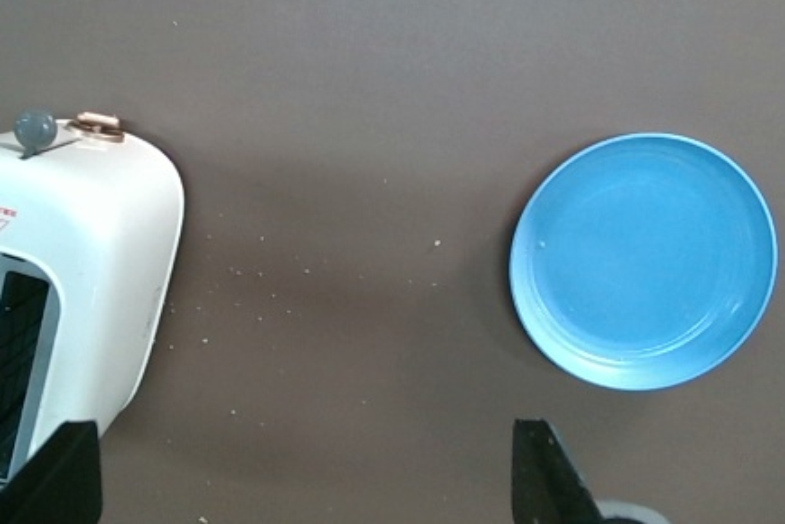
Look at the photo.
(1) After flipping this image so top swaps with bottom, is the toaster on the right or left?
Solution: left
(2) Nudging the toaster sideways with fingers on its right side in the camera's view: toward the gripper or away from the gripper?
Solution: away from the gripper
